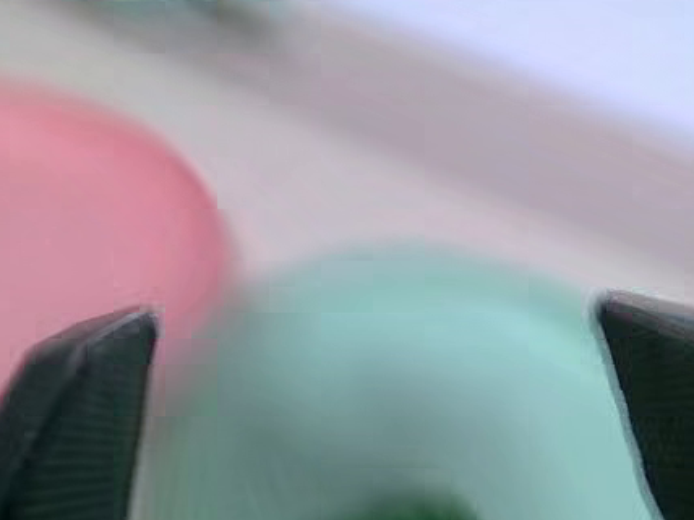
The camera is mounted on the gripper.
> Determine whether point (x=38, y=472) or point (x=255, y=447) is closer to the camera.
point (x=38, y=472)
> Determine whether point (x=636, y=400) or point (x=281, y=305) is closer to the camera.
point (x=636, y=400)
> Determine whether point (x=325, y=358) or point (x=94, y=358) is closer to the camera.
point (x=94, y=358)
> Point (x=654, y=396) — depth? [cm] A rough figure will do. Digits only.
9
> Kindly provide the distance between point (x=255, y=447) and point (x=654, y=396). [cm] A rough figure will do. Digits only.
12
